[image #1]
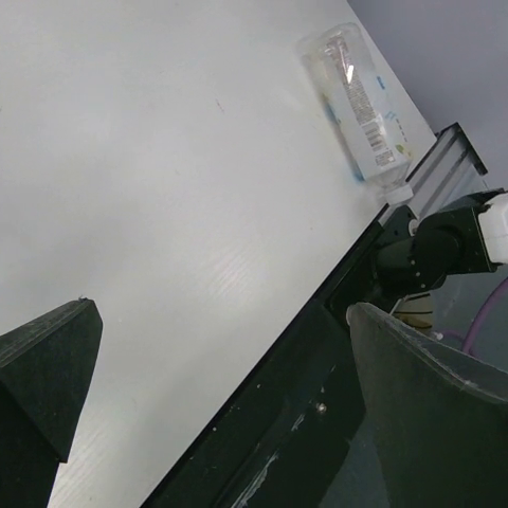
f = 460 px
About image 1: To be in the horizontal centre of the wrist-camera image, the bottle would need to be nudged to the left.
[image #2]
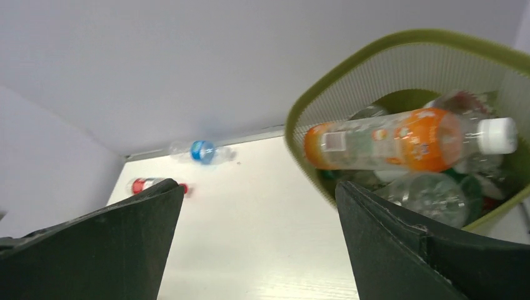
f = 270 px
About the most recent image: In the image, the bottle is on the right.
